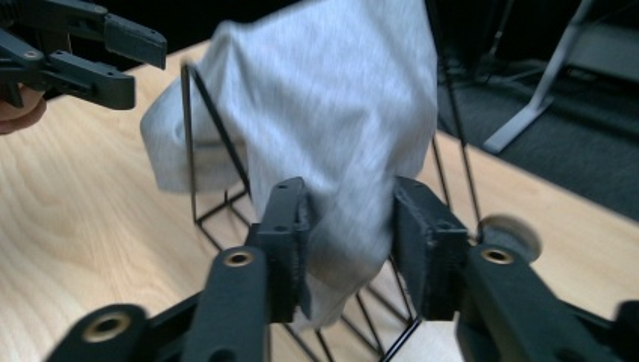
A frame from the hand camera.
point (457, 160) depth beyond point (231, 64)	19.3 cm
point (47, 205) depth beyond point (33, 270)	4.9 cm
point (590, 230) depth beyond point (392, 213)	17.9 cm
